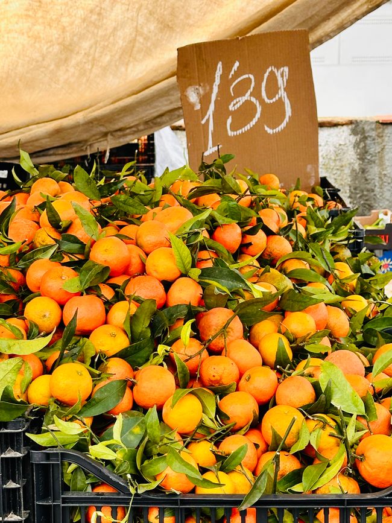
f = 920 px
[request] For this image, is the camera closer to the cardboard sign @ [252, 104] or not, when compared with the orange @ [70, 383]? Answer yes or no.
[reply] no
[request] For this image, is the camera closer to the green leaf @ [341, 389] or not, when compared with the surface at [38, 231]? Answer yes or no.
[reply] yes
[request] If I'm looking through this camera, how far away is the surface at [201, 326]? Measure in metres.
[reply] Depth: 1.462 m.
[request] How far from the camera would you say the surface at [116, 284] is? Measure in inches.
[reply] I'd say 59.2 in.
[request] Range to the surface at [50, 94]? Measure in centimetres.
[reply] The depth is 248.1 cm.
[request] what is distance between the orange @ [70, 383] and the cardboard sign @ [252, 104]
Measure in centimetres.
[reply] I get 116.3 cm.
